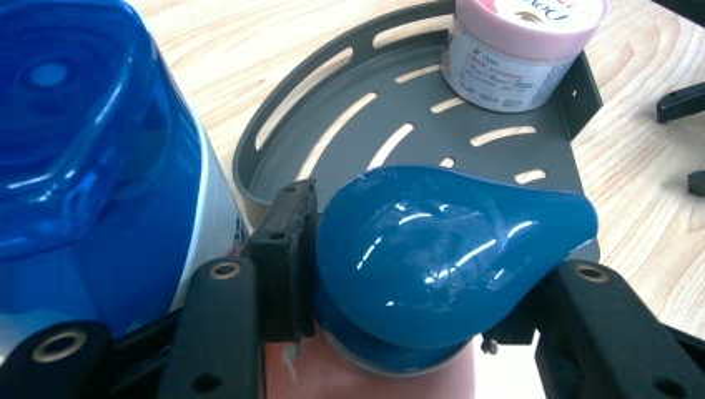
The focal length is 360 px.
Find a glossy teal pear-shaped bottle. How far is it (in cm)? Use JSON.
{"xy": [441, 241], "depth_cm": 7.3}
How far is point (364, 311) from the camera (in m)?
0.072
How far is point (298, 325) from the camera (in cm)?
8.1
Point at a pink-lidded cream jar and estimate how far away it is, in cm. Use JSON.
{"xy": [517, 39], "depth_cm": 22.5}
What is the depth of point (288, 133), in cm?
25.1
